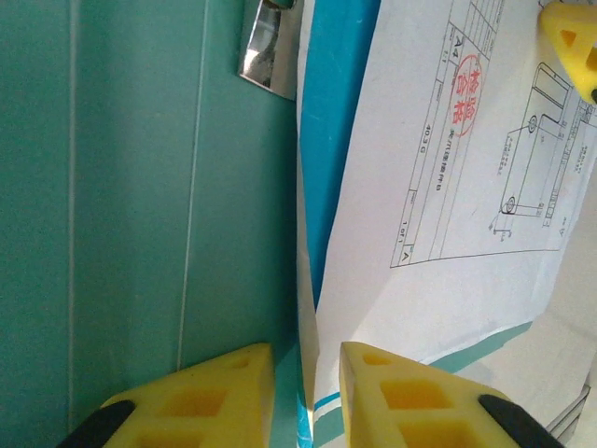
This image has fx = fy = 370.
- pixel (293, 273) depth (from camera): 0.094 meters
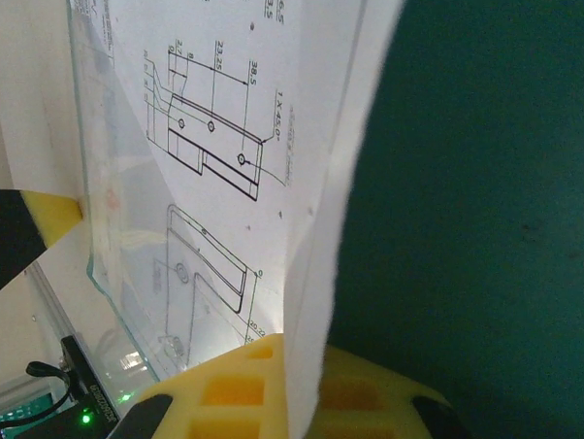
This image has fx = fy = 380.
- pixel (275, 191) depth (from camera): 0.096 meters
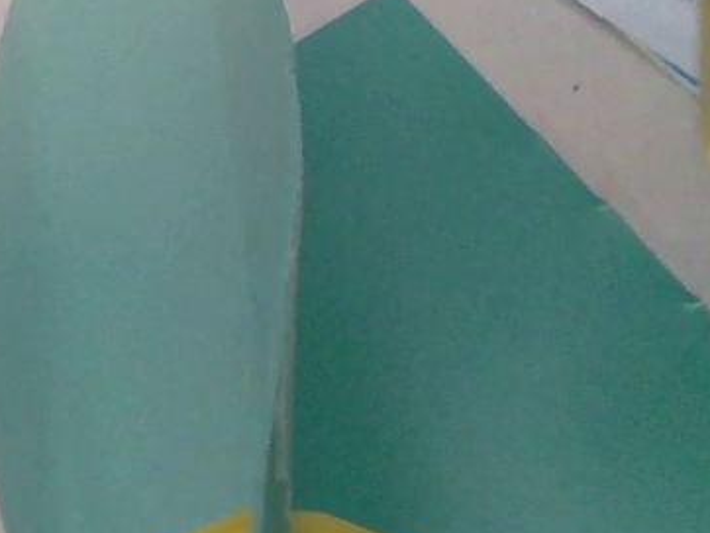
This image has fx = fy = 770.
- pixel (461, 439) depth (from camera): 0.273 meters
